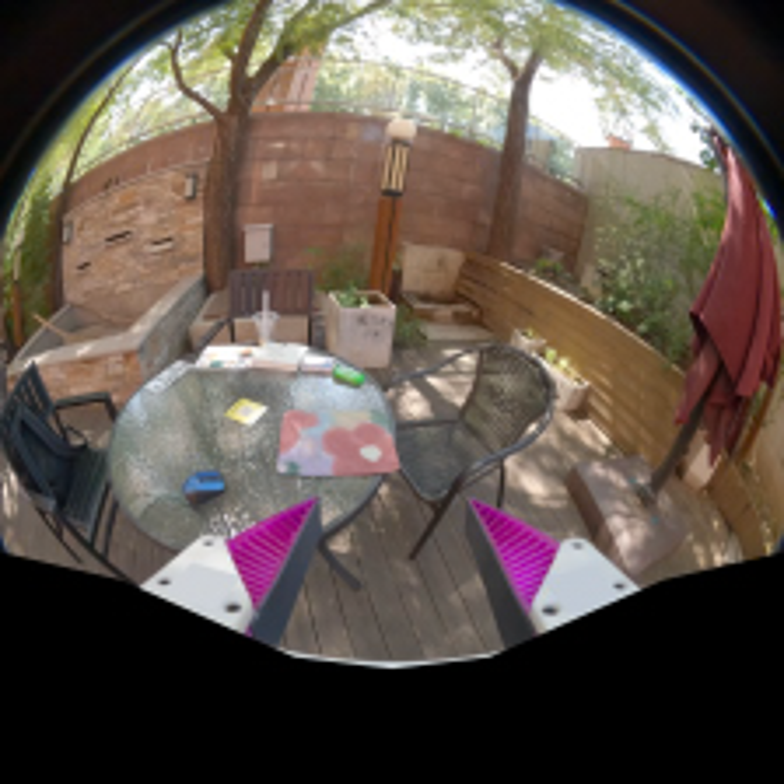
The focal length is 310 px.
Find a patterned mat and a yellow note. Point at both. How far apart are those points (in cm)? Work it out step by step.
Patterned mat: at (337, 428), depth ≈ 70.9 cm
Yellow note: at (246, 411), depth ≈ 71.0 cm
Gap across the image ≈ 24.1 cm
Depth gap = 71.0 − 70.9 = 0.1 cm
Straight-line distance = √(gap across the image² + depth gap²) = √(24.1² + 0.1²) = 24.1 cm
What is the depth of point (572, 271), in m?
4.582
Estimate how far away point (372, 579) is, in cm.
105.2
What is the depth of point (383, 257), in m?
2.458
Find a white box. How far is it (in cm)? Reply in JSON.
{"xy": [358, 330], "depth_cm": 217.3}
